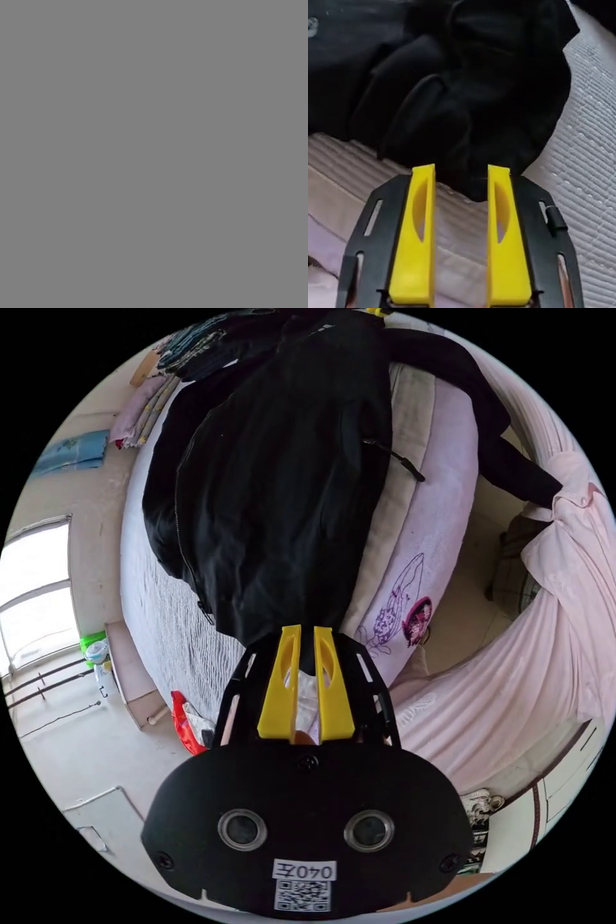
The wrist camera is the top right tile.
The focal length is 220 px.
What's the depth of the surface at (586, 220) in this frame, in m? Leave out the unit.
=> 0.206
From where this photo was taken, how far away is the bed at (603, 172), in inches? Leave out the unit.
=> 8.9
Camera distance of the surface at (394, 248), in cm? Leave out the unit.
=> 7.0
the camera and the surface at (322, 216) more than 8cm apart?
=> yes
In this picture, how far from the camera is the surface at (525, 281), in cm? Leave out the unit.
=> 6.1
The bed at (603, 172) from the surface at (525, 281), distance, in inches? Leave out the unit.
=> 8.8
